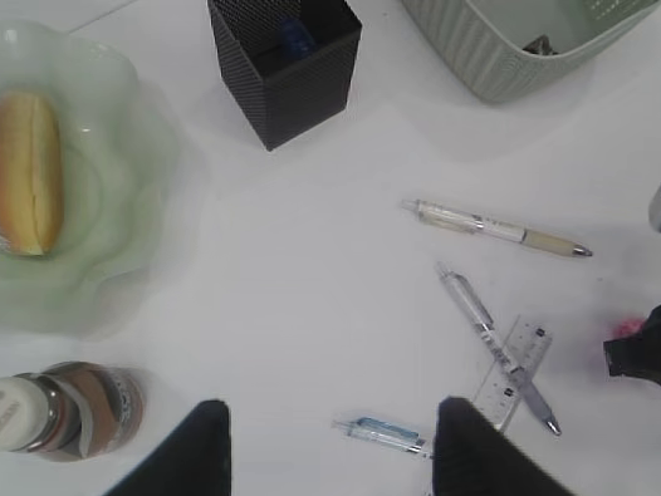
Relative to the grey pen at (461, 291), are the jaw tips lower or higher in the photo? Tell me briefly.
In the photo, the jaw tips appear lower than the grey pen at (461, 291).

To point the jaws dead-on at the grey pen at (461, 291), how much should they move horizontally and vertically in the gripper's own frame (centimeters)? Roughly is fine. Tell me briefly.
Shift 10 cm right and 10 cm down.

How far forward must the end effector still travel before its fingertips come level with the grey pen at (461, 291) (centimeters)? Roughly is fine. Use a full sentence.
Counting only the direction the gripper points, the grey pen at (461, 291) is ahead of the jaw tips by 32 cm.

